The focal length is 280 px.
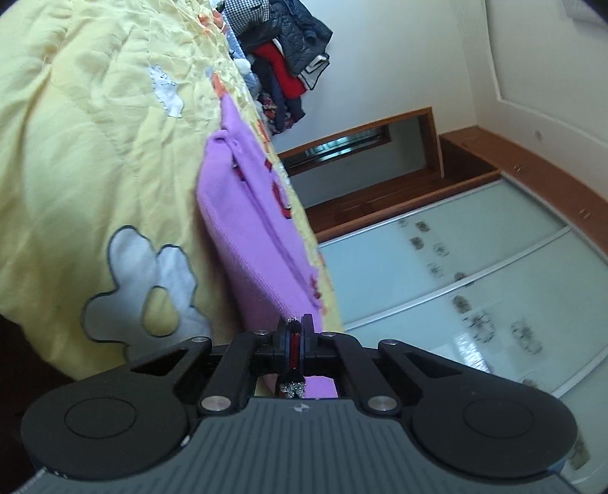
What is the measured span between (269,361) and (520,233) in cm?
185.2

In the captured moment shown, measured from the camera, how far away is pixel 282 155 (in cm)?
272.0

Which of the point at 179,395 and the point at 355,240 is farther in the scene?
the point at 355,240

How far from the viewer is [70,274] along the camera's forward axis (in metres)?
0.11

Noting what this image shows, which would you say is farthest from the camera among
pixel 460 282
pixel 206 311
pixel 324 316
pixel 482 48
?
pixel 482 48

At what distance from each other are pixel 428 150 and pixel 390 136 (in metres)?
0.49

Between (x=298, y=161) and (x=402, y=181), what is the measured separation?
171.0 centimetres

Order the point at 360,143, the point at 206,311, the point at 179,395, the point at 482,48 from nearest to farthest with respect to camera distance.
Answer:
the point at 179,395
the point at 206,311
the point at 482,48
the point at 360,143

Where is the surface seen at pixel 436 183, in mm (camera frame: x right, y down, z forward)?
(1551, -813, 2883)

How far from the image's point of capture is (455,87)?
7.753 feet

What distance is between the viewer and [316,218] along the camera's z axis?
3067 mm

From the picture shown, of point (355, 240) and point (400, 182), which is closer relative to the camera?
point (355, 240)

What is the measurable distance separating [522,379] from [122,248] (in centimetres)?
132.6

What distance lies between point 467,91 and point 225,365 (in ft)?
11.60

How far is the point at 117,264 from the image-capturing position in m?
0.13

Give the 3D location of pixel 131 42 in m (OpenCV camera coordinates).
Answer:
(-0.154, -0.194, 0.169)

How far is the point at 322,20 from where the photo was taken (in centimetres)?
189.1

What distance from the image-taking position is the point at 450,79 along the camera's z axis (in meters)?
2.30

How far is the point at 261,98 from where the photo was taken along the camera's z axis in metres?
1.99

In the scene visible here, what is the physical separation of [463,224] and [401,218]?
1.487ft

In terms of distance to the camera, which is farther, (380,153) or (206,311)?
(380,153)

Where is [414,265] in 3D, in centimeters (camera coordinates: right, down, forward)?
(66.4, 5.8, 156.3)

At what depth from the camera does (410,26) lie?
1930mm
